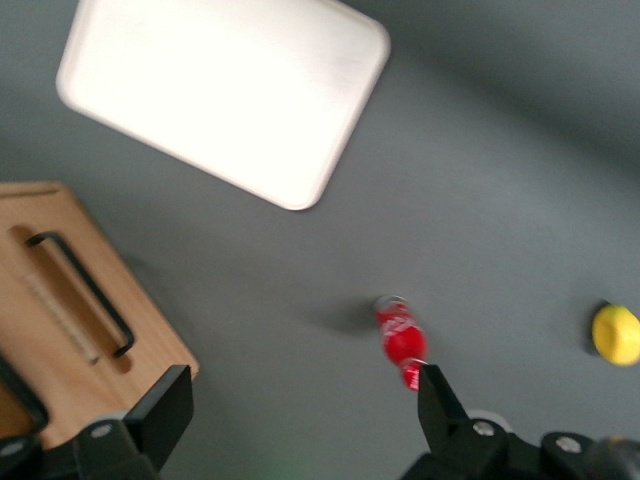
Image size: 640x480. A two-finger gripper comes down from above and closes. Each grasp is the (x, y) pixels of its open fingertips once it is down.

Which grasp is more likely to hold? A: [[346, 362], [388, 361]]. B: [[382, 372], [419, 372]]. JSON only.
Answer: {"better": "B", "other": "misses"}

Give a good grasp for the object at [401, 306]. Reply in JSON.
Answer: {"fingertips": [[382, 360], [424, 359]]}

